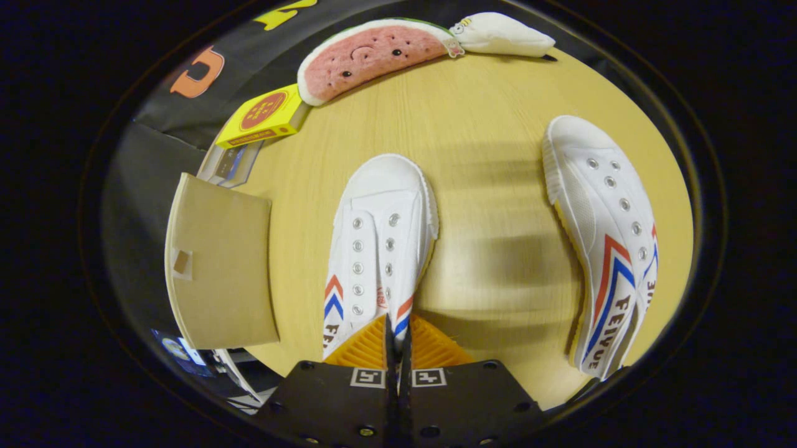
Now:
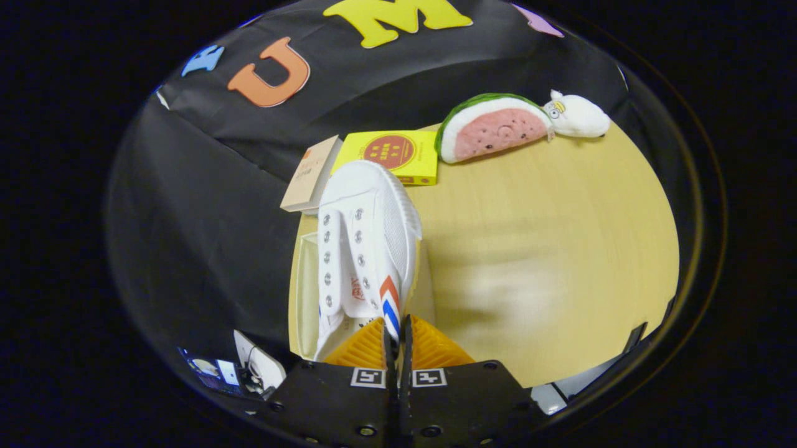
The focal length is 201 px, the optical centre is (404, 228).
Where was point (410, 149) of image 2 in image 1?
[280, 102]
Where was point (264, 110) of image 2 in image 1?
[194, 100]
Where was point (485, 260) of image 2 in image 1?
[305, 222]
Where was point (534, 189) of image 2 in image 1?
[403, 111]
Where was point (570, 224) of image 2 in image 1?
[456, 156]
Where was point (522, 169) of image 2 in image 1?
[397, 92]
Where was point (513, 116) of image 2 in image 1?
[373, 34]
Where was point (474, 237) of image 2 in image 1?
[303, 190]
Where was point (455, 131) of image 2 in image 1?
[303, 70]
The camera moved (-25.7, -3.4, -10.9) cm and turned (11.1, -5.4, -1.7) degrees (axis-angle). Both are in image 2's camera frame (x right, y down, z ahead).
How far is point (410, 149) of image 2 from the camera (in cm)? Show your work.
Match in image 1: (280, 102)
Lens distortion: too large to triangulate
Estimated depth ≈ 47.8 cm
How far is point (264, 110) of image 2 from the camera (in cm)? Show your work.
Match in image 1: (194, 100)
Lens distortion: too large to triangulate
Estimated depth ≈ 52.0 cm
